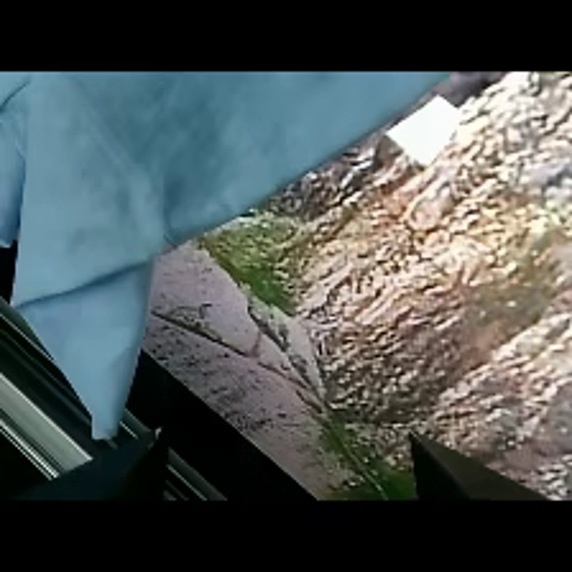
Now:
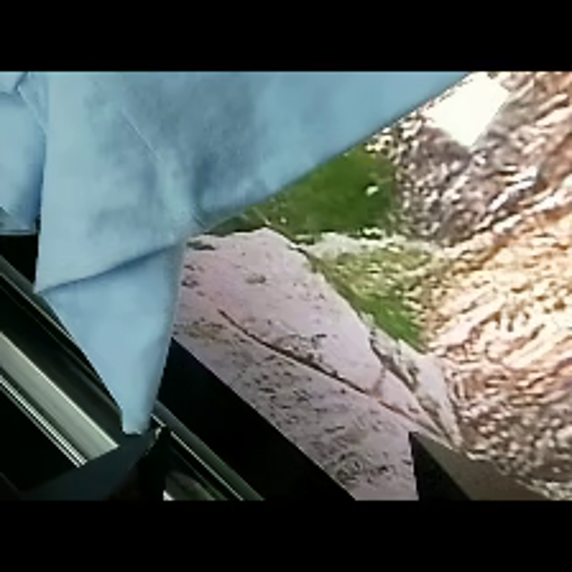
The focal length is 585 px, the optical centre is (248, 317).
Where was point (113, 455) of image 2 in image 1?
on the gripper
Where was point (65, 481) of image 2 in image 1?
on the gripper
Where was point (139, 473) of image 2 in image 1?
on the gripper
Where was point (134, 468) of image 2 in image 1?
on the gripper
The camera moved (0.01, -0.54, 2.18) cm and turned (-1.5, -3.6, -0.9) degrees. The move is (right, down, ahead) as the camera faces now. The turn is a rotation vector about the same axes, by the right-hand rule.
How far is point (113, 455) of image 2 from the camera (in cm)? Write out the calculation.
Match in image 1: it moves with the camera, so can't triangulate
Depth by eye ≈ 13.8 cm
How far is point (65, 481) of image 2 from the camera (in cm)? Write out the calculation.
Match in image 1: it moves with the camera, so can't triangulate
Depth by eye ≈ 12.3 cm
